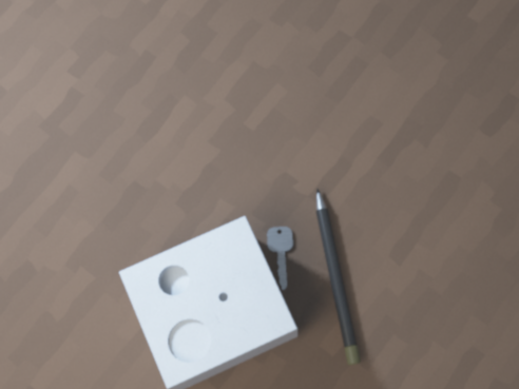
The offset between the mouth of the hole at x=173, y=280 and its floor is 1.0 centimeters.
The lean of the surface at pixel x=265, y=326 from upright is 90°.
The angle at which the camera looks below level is 73°.
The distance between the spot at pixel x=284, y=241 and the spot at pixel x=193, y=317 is 11.5 centimeters.
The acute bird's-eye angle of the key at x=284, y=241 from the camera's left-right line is 87°.
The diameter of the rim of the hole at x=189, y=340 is 3.1 centimeters.
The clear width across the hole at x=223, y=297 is 0.7 centimeters.
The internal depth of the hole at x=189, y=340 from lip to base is 0.3 centimeters.
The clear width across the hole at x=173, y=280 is 2.3 centimeters.
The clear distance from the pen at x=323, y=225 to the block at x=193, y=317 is 3.5 centimeters.
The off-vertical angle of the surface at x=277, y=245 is 89°.
